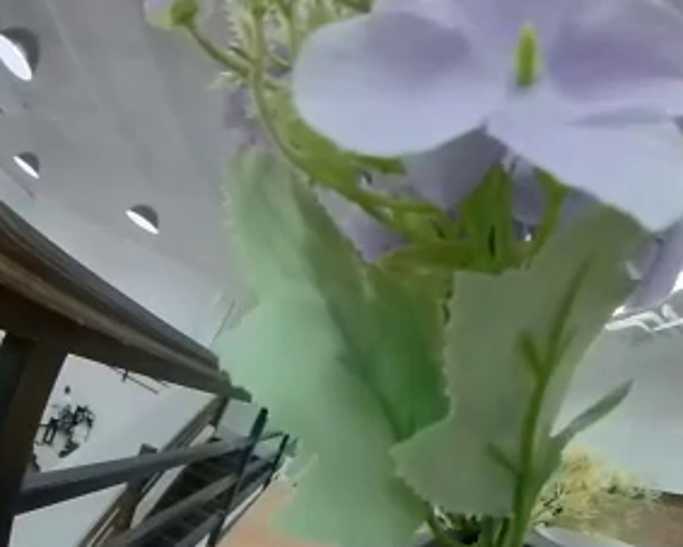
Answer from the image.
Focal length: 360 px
Question: Can you tell how far the spot at pixel (314, 512) is from the camera?
Answer: 0.08m

Question: what depth is the spot at pixel (638, 442) at
Answer: 2.80m

Question: How far are the spot at pixel (211, 102) and the spot at pixel (184, 403) from each other?
Answer: 3.29m

Question: Q: distance between the spot at pixel (363, 333) and the spot at pixel (638, 442)?
Answer: 4.57m

